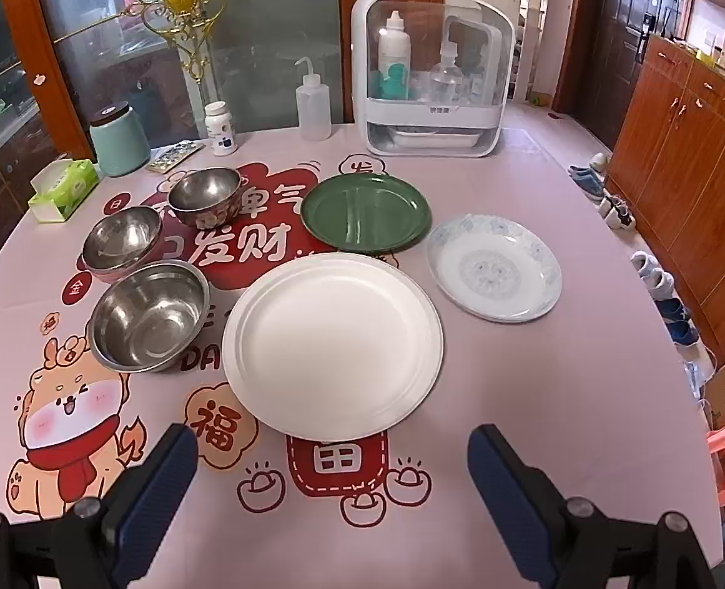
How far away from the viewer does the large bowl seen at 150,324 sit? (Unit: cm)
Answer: 40.9 centimeters
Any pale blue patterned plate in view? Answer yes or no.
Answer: Yes
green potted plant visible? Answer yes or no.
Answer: No
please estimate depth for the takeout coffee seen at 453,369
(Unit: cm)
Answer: Takeout coffee not visible
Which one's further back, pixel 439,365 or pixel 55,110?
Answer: Pixel 55,110
